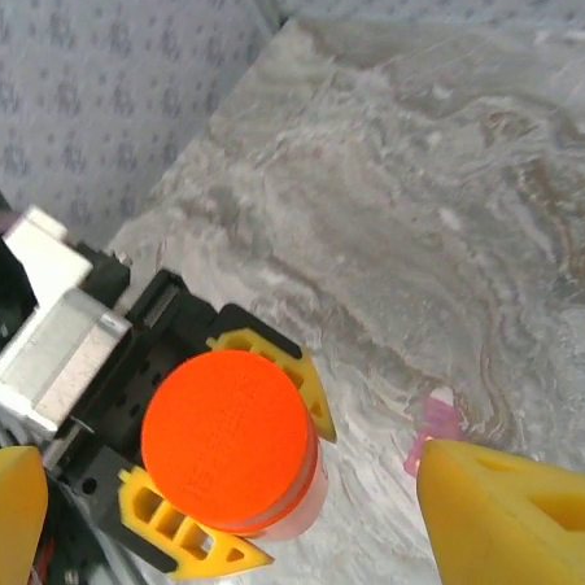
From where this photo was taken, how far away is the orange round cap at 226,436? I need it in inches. 5.6 inches.
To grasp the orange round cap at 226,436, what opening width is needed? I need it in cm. 4.7 centimetres.
